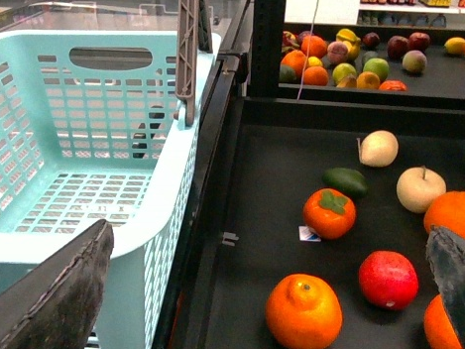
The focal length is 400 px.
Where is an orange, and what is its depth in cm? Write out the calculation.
Pixel: (304, 314)
Edges: (266, 313), (341, 313)
Span in the image = 341 - 266 = 75 px
True span: about 9.2 cm
Depth = focal length * true span / span in the image = 400 * 9.2 / 75 = 49.1 cm
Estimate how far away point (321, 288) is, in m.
0.486
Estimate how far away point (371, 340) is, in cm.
50.7
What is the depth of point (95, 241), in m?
0.089
